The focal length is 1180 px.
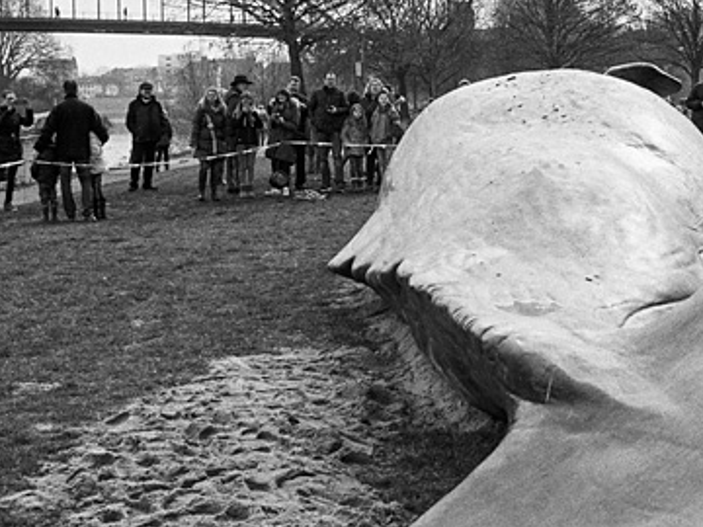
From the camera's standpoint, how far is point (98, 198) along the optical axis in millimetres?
17390

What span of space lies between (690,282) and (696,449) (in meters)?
1.78

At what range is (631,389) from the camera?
379 cm

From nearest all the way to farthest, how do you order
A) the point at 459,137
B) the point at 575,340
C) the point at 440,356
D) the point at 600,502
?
the point at 600,502
the point at 575,340
the point at 440,356
the point at 459,137

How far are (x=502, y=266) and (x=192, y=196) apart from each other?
16752 mm

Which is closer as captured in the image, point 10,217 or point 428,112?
point 428,112

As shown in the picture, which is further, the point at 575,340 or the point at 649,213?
the point at 649,213

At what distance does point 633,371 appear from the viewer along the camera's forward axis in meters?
3.91

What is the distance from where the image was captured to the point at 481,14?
58291 mm

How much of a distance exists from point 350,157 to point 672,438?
57.3 feet

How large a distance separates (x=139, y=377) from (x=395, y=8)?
141 feet

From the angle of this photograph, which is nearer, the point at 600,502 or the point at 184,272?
the point at 600,502

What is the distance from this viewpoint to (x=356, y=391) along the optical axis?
695 centimetres

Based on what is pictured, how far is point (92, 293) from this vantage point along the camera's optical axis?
1084 cm

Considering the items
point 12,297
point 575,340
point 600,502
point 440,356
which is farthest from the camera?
point 12,297

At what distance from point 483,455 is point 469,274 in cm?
106

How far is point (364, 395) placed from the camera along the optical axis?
270 inches

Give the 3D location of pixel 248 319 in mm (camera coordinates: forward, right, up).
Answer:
(9394, -796, -432)

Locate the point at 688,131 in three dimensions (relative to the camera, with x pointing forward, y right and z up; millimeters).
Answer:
(6959, 2029, 793)

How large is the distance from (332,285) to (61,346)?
9.04 ft

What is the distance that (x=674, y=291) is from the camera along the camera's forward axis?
16.0ft

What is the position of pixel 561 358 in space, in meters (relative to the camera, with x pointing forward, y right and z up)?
(4.08, 0.73, -0.33)

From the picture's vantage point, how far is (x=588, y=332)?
4.42 metres
